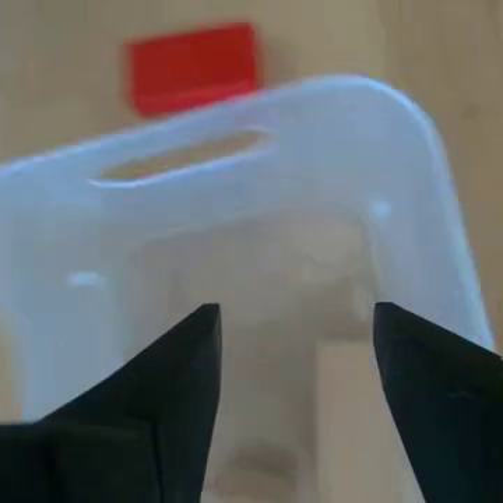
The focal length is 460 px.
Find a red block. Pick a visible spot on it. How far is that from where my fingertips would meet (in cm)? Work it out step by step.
Where the fingertips would meet: pixel (300, 325), depth ≈ 10.9 cm
Red block: pixel (193, 69), depth ≈ 20.3 cm
Ahead = object depth − fingertip depth = 20.3 − 10.9 = 9.4 cm
Right of the fingertips ≈ -3.9 cm
Down from the fingertips ≈ -9.9 cm
Total distance = √(ahead² + right² + down²) = √(9.4² + (-3.9)² + (-9.9)²) = 14.2 cm
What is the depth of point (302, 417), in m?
0.19
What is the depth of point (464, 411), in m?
0.07
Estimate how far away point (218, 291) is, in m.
0.20
